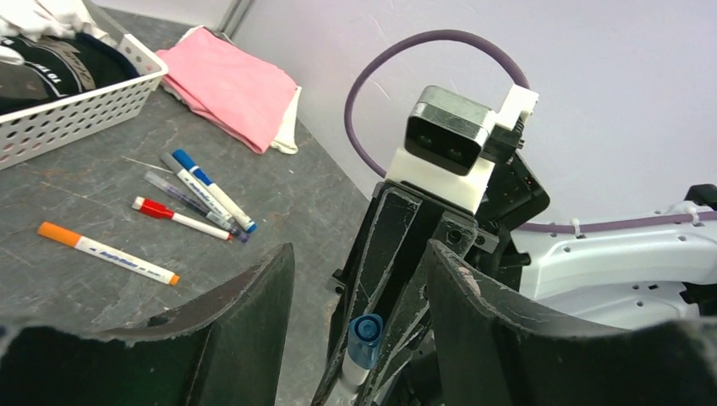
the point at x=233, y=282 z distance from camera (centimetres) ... 10.1
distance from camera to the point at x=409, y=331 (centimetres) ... 19.2
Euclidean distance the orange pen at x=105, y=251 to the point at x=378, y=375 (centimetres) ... 29.7
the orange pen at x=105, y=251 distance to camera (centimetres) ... 33.8
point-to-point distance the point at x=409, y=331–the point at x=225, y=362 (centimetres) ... 13.4
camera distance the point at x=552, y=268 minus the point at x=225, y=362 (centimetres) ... 24.5
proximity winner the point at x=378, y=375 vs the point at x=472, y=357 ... point at x=472, y=357
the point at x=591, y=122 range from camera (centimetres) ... 60.0
